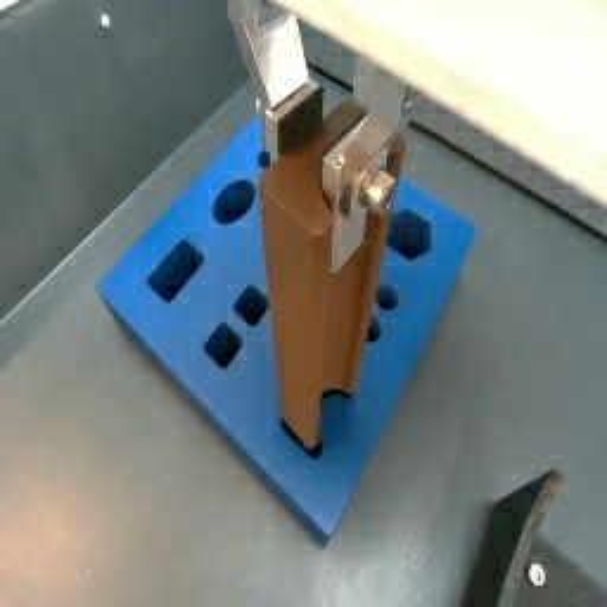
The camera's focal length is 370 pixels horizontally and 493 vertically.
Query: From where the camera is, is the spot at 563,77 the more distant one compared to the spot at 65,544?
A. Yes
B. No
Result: B
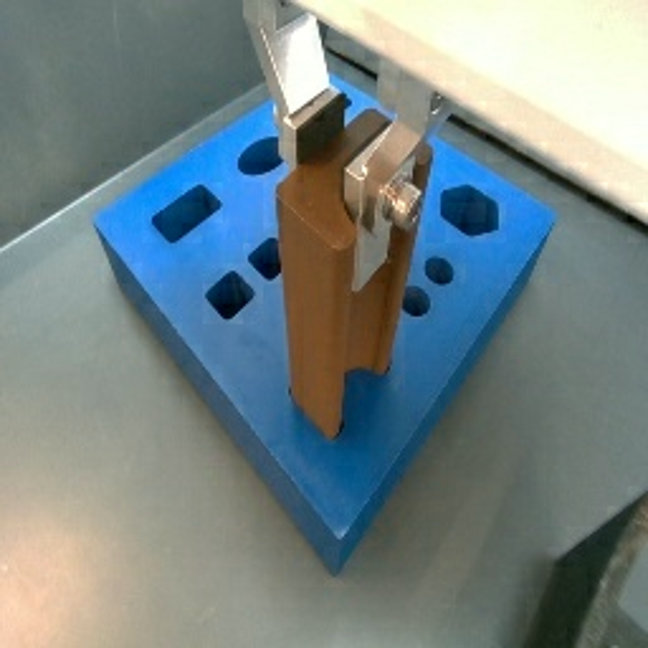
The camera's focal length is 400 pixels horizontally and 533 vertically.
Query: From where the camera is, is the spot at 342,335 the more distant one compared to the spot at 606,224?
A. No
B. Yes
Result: A
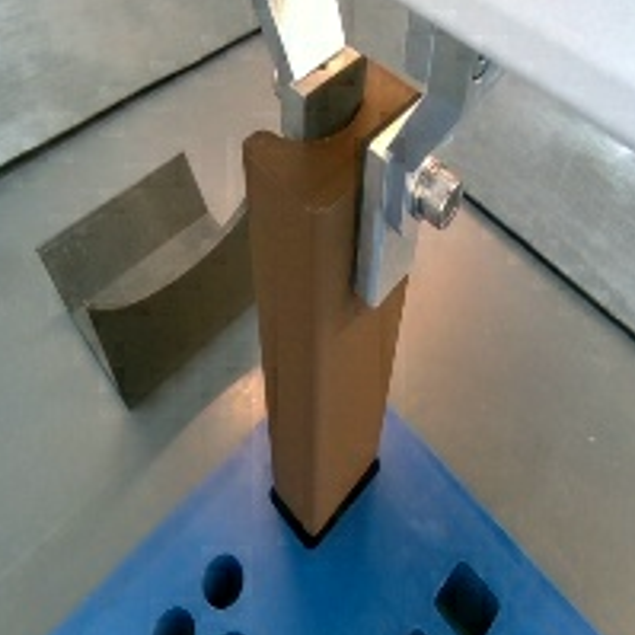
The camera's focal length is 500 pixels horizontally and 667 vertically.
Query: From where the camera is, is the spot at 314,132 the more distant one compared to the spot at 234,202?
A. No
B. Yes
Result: A
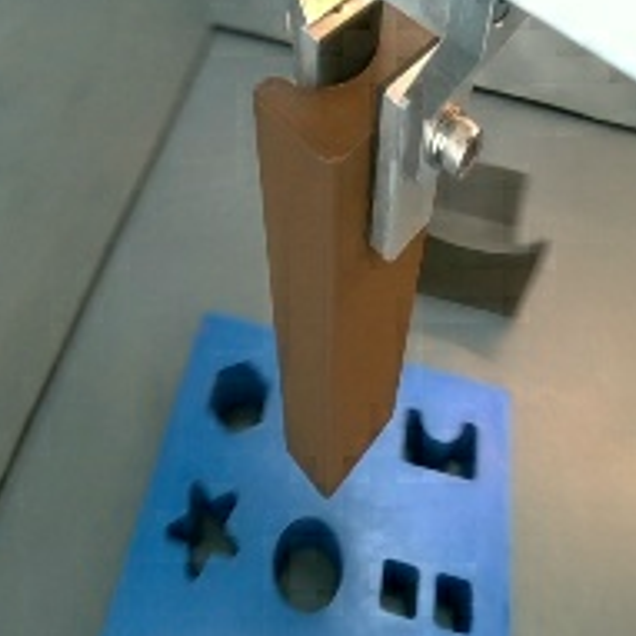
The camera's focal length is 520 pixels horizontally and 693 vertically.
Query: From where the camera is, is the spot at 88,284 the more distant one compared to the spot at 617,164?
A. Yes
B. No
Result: B
